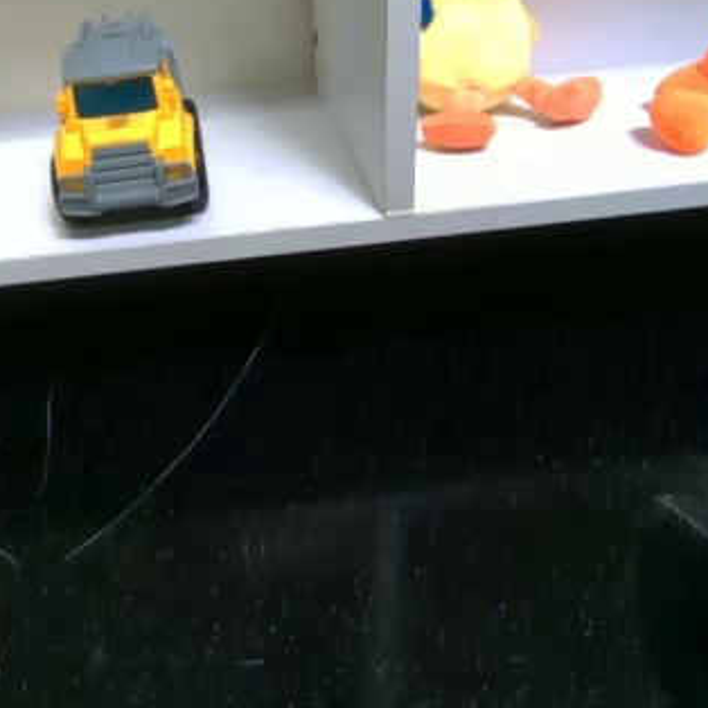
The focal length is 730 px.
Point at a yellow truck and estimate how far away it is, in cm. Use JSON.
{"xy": [127, 122], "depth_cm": 28.5}
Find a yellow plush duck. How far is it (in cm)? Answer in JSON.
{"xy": [479, 21], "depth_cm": 34.1}
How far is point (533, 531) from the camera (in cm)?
27.3
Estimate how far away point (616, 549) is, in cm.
26.2
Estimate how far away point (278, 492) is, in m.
0.300
